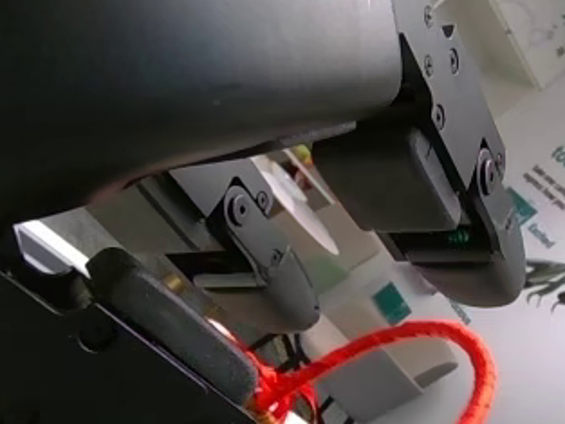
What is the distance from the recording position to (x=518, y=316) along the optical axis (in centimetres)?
307.8

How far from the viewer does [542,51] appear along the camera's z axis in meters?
3.853

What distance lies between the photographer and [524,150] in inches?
145.96

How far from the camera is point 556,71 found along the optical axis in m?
3.925

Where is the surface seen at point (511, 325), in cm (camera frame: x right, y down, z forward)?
(102.3, 50.6, 307.4)

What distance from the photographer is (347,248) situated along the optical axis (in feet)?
11.103

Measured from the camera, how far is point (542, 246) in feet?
10.619

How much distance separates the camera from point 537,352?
2.895 metres

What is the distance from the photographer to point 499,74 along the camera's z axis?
13.578ft

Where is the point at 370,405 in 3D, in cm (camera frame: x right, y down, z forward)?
(35.9, 79.3, 286.0)

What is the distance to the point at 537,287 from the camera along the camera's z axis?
2.030 meters
